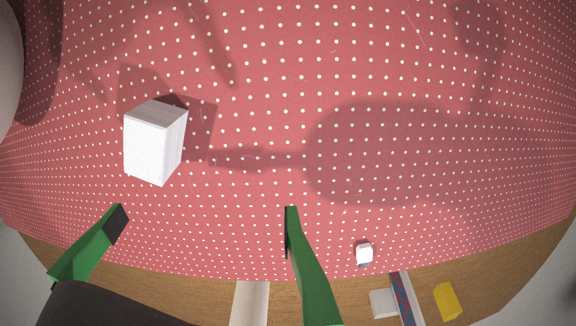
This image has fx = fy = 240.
| pixel (459, 180) depth | 186 millimetres. |
| dist pixel (149, 75) to pixel (459, 180) | 282 millimetres. |
| the block at (153, 140) vs the plug at (364, 255) nearer camera | The block. |
| distance camera to pixel (351, 233) | 217 millimetres. |
| pixel (207, 304) distance to camera | 2013 millimetres. |
| pixel (427, 224) distance to camera | 213 millimetres. |
| estimated depth of pixel (149, 75) | 145 millimetres. |
| pixel (249, 267) range from camera | 247 millimetres. |
